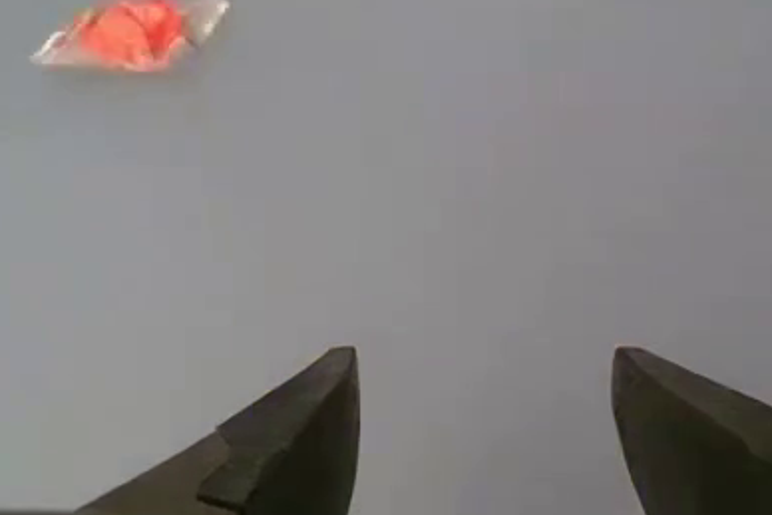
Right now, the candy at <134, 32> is 21.8 cm from the gripper tips.
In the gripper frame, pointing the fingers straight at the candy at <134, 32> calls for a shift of 12.5 cm left and 6.0 cm up.
